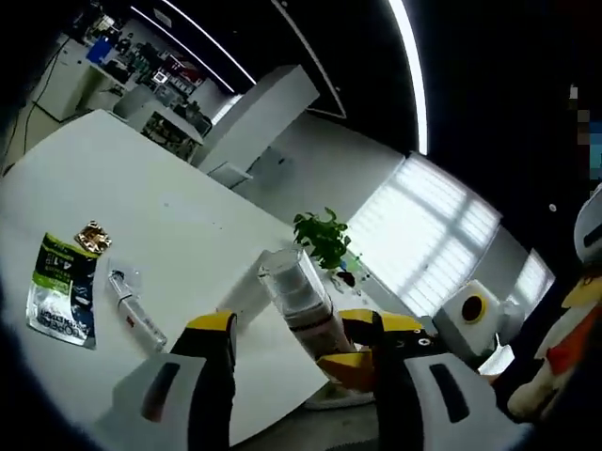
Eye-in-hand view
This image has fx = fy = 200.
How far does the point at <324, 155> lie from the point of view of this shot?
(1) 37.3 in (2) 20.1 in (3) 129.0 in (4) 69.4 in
3
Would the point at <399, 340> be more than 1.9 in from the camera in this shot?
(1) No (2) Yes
2
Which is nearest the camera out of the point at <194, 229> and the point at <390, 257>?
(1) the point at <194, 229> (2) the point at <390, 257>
1
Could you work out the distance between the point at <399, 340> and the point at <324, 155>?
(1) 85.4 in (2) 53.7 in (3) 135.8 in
3
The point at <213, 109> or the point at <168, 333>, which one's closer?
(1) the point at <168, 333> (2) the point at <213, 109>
1
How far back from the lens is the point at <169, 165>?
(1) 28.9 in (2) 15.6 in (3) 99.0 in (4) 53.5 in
1
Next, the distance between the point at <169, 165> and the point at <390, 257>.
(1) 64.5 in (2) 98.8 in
2
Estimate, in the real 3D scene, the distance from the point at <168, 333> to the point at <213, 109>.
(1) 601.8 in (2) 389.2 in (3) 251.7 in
3
